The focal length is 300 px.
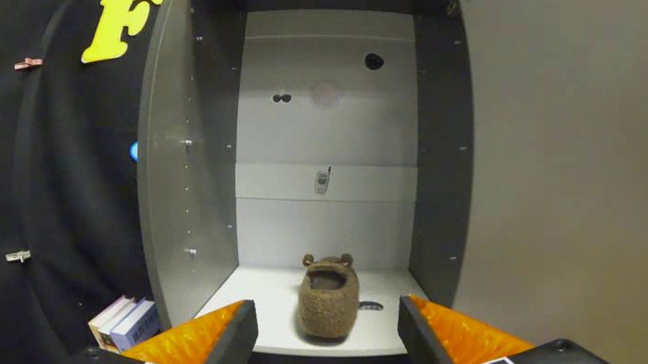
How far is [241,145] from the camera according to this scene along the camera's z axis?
57.5 cm

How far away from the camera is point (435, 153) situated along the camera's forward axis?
447 millimetres

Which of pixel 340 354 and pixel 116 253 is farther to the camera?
pixel 116 253

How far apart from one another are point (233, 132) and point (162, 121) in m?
0.248

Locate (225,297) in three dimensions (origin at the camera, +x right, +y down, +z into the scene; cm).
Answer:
(-16.0, 21.6, 44.3)

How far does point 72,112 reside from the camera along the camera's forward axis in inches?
26.34

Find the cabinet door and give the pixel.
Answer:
(590,135)

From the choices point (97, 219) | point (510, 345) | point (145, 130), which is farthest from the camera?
point (97, 219)

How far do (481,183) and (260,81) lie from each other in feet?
1.501

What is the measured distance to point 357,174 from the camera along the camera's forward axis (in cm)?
57.1

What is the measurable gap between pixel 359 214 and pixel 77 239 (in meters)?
0.833

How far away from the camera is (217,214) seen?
1.593 ft

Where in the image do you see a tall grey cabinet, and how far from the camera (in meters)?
(189, 135), 0.371 meters

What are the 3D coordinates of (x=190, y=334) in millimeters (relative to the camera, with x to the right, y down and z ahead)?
(-55, 73, 102)

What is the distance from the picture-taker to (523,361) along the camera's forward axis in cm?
6.2

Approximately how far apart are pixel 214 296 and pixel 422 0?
0.675 metres

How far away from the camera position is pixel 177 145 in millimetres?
339

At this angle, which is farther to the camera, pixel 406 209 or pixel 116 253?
pixel 116 253

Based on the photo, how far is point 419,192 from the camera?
0.538m
